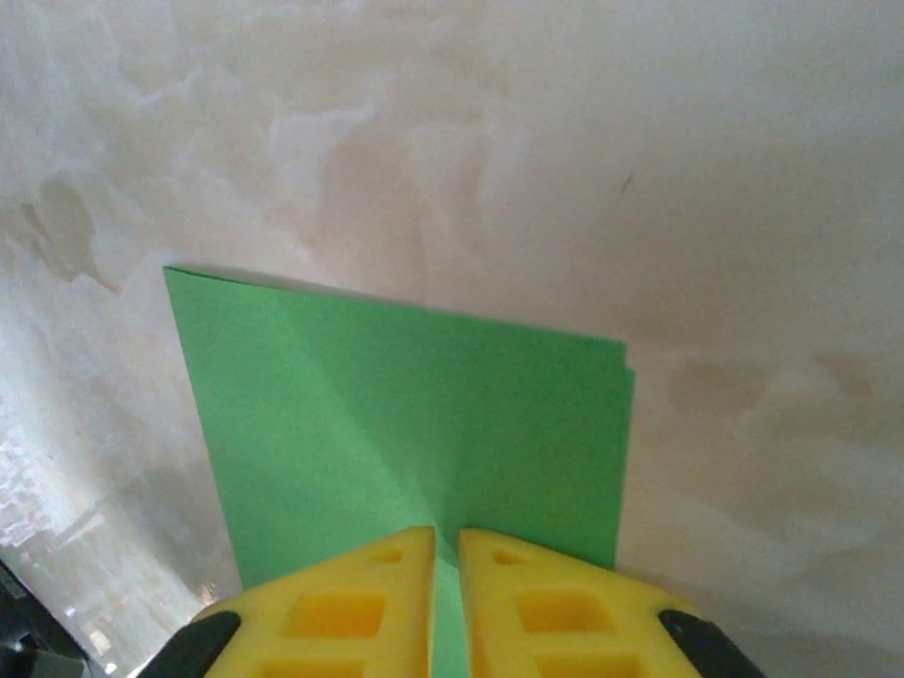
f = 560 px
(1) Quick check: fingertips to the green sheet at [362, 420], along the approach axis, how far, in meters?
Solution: 0.012 meters
